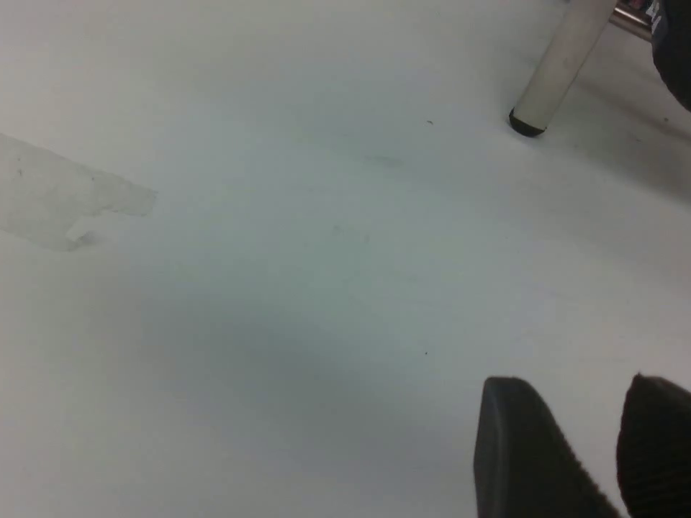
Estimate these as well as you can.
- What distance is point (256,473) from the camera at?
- Depth: 21.1 centimetres.
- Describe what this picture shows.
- A mostly empty pale surface has a strip of worn tape on the left, a metal leg with a black foot at the top right, and two dark gripper fingers at the bottom right.
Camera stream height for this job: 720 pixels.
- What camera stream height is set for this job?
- 720 pixels
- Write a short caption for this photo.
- A gripper's view of a nearly bare pale surface with a metal leg standing on it.
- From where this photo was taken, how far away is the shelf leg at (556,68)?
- Roughly 36.8 centimetres.
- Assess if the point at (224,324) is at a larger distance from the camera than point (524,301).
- No
